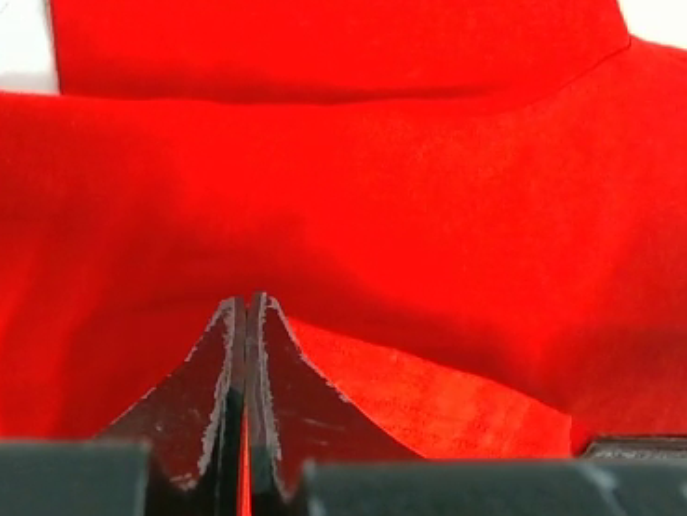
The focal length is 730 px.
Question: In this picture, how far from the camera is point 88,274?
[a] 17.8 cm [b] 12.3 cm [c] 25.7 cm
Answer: a

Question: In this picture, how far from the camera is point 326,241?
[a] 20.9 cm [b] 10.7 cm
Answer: a

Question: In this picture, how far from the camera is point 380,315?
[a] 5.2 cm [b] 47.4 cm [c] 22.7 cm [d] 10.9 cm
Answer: c

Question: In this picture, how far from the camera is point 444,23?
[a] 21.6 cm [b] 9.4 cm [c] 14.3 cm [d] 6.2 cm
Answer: a

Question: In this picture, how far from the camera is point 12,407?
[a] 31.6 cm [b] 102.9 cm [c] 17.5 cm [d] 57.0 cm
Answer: c

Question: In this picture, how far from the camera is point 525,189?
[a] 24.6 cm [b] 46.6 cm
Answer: a

